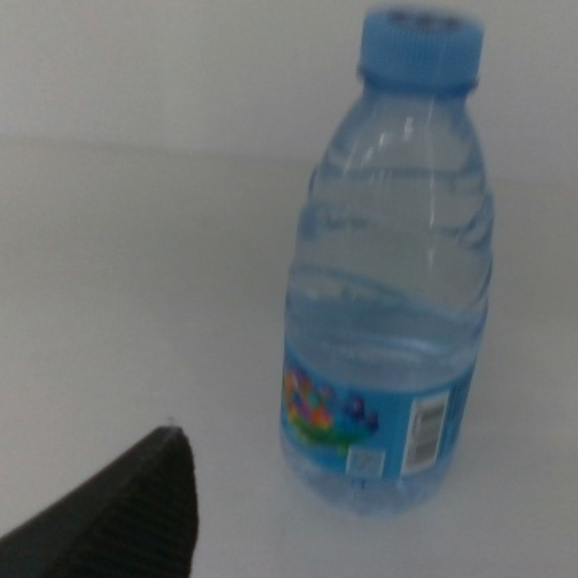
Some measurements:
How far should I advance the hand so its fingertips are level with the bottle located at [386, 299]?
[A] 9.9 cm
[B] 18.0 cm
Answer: [A] 9.9 cm
